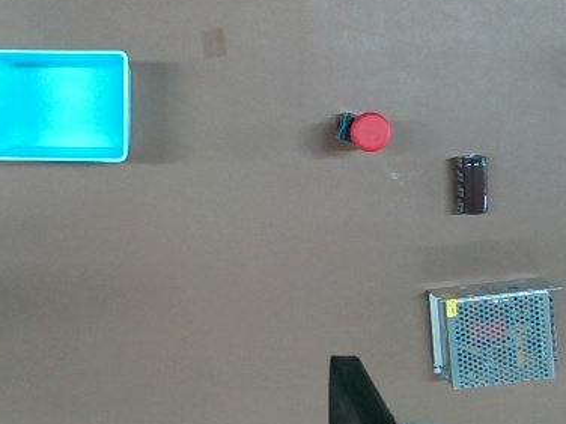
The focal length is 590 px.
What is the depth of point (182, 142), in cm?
63.9
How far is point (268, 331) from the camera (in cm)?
65.2
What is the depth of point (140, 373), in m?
0.659
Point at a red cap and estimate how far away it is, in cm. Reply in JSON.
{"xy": [371, 131], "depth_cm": 55.5}
